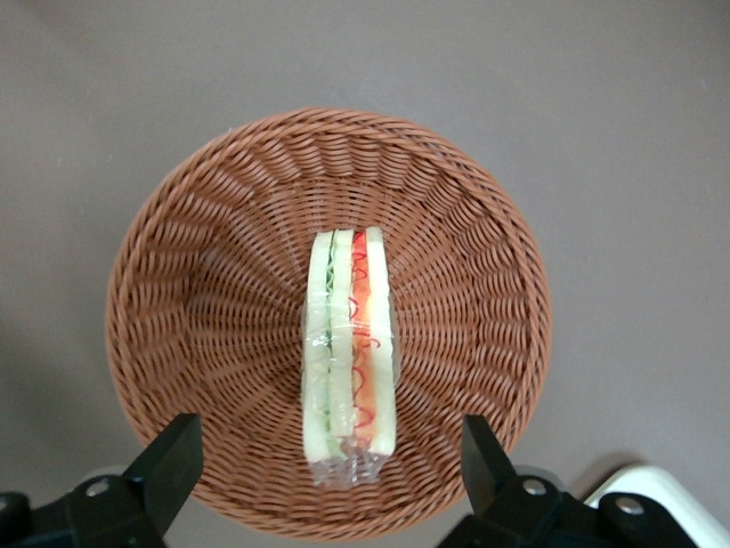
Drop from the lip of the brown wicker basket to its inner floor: 4.6 cm
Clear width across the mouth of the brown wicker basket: 27.2 cm
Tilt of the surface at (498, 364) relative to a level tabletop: 65 degrees
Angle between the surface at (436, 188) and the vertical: 24 degrees
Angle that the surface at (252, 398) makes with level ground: 2 degrees
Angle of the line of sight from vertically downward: 8 degrees
